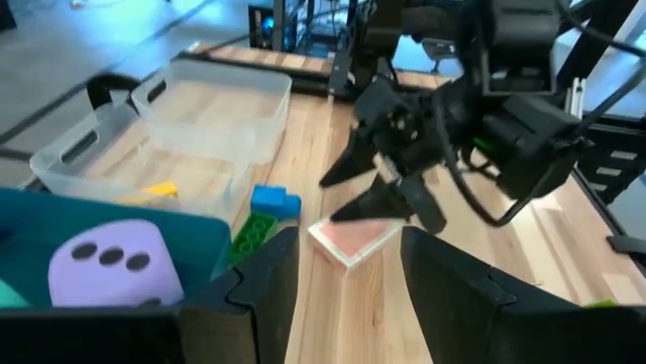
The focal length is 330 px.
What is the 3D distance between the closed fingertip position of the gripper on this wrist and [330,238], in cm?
26.2

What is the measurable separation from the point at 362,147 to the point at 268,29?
2.388 m

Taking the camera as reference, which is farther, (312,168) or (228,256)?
(312,168)

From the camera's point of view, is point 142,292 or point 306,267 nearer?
point 142,292

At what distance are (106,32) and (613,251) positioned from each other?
3788 mm

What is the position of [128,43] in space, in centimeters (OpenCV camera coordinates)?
(-171.5, -123.1, 282.5)

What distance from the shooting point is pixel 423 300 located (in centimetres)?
8.8

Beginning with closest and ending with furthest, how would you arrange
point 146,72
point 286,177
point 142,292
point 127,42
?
1. point 142,292
2. point 286,177
3. point 146,72
4. point 127,42

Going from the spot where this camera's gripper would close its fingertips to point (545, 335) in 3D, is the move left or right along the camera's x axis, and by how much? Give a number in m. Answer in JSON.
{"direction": "right", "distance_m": 0.022}

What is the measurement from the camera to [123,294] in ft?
0.750

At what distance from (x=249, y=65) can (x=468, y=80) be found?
20.53 inches

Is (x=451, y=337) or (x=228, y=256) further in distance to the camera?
(x=228, y=256)

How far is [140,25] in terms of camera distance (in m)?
3.170

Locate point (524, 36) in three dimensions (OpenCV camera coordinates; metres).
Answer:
(0.163, -0.121, 0.265)

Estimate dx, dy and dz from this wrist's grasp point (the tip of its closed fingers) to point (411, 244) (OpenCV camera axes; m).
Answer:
(0.015, -0.002, -0.014)

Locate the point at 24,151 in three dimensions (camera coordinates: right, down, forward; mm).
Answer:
(-1588, -179, 1709)

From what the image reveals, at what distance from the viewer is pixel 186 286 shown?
323mm

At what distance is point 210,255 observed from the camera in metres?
0.332

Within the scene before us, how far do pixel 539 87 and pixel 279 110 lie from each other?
298 mm

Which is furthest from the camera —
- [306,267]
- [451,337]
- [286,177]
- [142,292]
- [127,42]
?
[127,42]

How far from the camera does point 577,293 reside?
0.364 metres

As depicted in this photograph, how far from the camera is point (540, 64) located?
10.99 inches

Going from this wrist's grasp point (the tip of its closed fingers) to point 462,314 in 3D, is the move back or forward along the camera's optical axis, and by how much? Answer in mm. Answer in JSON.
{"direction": "back", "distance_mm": 41}

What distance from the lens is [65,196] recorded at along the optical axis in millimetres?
304

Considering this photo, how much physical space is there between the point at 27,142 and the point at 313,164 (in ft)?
6.758

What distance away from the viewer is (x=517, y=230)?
0.429 m

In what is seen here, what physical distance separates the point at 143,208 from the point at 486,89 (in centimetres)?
32.4
